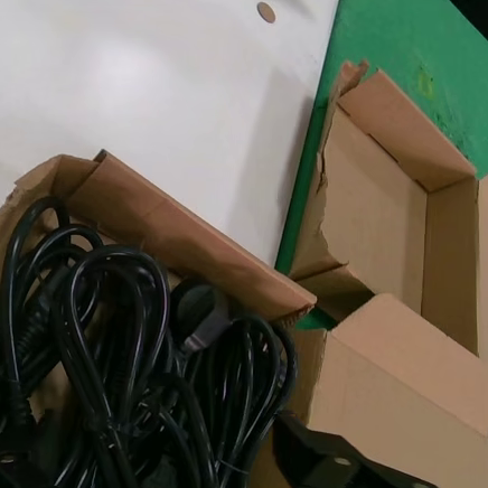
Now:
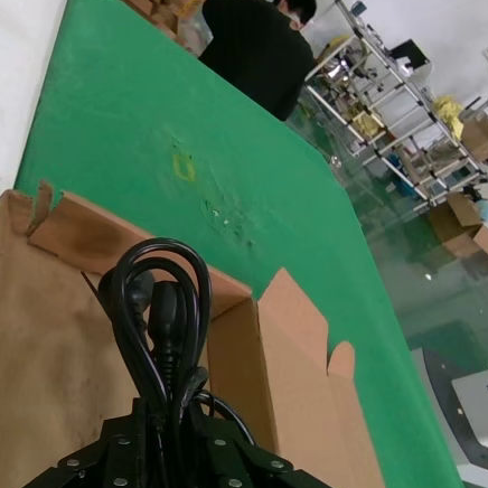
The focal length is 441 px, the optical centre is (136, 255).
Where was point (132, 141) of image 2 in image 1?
[392, 57]
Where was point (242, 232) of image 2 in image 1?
[461, 147]
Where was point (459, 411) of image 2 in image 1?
out of view
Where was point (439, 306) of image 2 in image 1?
out of view
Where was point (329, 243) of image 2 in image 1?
out of view
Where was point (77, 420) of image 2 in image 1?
[353, 207]
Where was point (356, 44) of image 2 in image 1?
out of view
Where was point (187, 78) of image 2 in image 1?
[438, 14]
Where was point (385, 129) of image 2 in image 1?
out of view
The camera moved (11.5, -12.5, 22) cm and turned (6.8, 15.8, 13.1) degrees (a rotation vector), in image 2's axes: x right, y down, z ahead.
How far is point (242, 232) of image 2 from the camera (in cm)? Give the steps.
Match in image 1: (461, 147)
Lens distortion: too large to triangulate
Estimated depth: about 50.4 cm
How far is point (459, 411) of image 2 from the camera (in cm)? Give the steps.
Match in image 1: out of view, so can't triangulate
Estimated depth: about 191.1 cm
